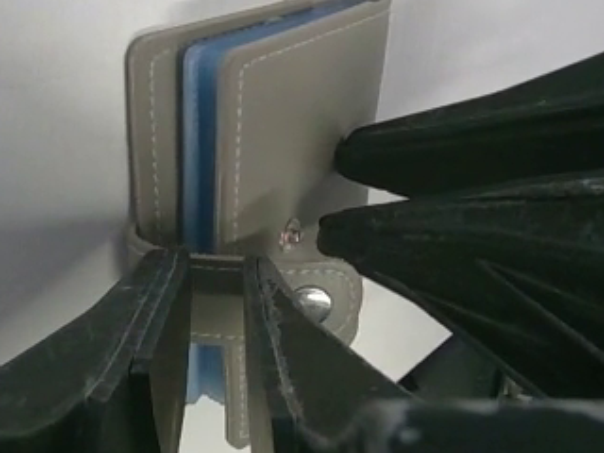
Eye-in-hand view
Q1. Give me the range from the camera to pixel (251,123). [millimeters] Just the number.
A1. 152

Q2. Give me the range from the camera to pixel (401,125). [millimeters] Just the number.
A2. 182

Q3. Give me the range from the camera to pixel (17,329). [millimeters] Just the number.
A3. 148

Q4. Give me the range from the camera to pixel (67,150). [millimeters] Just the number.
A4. 140

